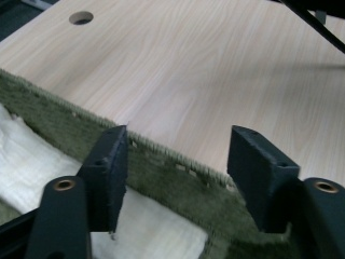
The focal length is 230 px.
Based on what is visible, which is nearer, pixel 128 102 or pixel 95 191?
pixel 95 191

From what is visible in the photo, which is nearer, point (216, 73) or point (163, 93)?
point (163, 93)

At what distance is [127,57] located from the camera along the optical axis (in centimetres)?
40.5

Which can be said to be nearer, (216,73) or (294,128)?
(294,128)

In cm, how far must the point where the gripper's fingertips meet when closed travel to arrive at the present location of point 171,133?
21.2

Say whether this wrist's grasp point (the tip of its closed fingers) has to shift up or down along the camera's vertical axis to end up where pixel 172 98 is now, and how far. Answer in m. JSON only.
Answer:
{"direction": "up", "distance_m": 0.055}

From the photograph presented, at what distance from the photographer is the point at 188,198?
21.7 centimetres

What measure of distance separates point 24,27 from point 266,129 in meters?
0.48

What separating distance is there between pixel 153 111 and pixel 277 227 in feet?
0.91

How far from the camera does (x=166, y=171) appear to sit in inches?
7.68

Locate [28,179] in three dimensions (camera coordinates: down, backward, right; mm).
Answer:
(56, -251, -161)

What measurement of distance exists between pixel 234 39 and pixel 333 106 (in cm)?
20.2

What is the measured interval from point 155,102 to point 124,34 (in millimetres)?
178

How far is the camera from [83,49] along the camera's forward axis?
1.354 ft

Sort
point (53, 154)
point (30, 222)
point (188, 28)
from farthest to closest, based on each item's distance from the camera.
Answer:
point (188, 28) → point (53, 154) → point (30, 222)

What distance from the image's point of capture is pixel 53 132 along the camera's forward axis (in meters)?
0.26

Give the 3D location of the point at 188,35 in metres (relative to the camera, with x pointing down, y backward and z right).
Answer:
(-0.180, -0.448, 0.029)

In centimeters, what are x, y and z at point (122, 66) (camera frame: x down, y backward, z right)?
(-10.7, -39.3, -8.5)

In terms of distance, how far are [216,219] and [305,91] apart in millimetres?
278

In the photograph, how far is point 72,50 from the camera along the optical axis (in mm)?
410

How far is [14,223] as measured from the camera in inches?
2.33

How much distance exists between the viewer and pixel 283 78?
398mm

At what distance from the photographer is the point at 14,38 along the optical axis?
0.42 m

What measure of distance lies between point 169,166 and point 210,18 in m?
0.40

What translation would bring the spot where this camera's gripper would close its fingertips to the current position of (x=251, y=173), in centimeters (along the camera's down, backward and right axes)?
(0.8, 2.7, 2.6)

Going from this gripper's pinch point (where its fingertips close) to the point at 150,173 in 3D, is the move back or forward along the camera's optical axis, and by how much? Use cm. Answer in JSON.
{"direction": "forward", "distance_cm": 10.0}

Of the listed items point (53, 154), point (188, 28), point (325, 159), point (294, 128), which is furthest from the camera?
point (188, 28)
